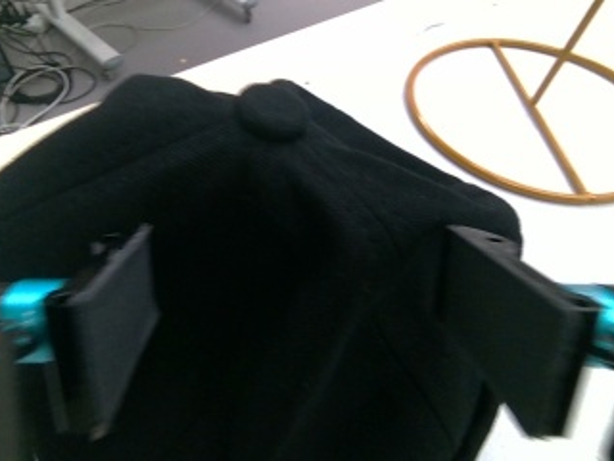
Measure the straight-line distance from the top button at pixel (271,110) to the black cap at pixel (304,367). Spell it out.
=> six centimetres
